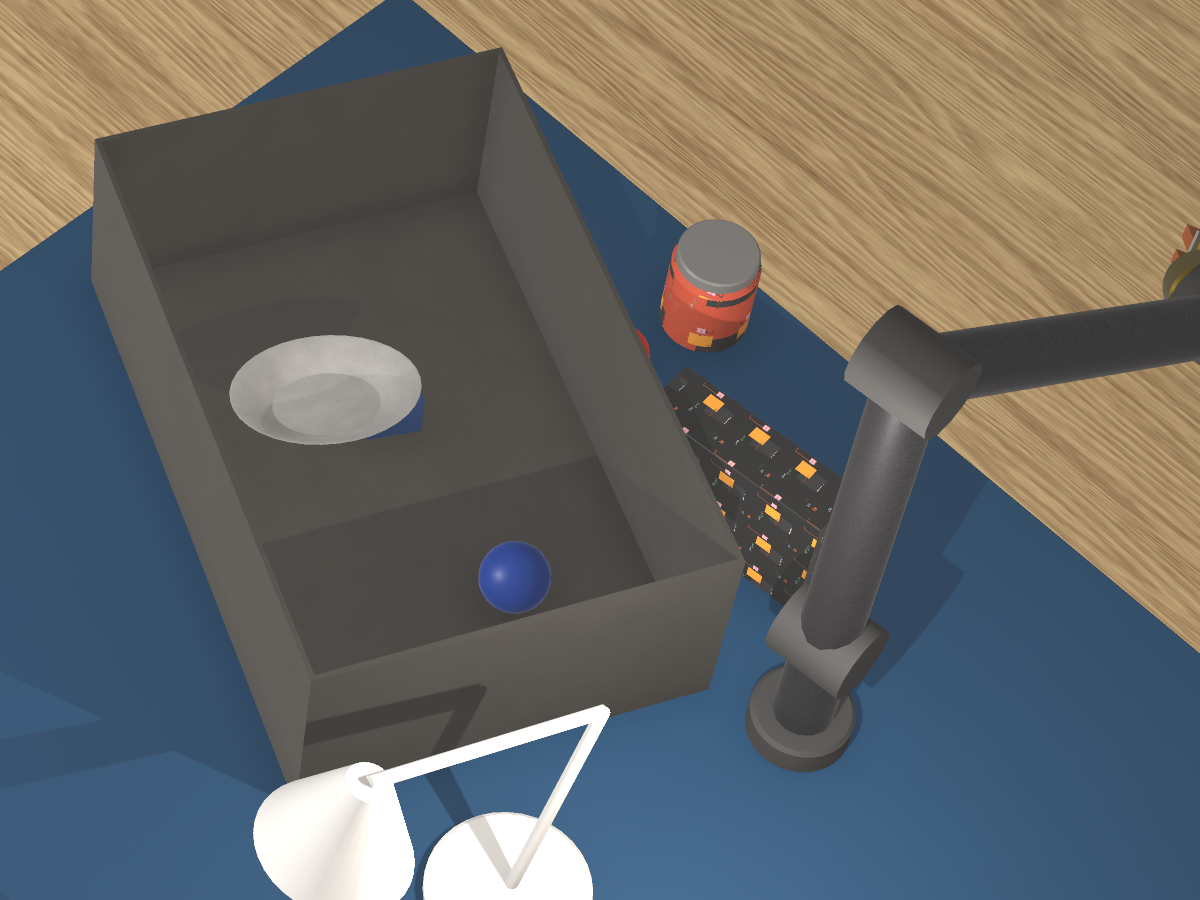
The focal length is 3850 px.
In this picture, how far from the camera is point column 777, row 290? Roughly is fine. 4.6m
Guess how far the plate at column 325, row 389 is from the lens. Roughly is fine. 3.6m
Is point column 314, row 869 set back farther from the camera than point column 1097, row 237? No
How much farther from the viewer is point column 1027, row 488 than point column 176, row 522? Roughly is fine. 0.9m
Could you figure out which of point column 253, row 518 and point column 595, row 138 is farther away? Point column 595, row 138
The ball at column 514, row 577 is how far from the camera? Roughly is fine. 3.5m
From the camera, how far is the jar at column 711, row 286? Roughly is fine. 3.6m
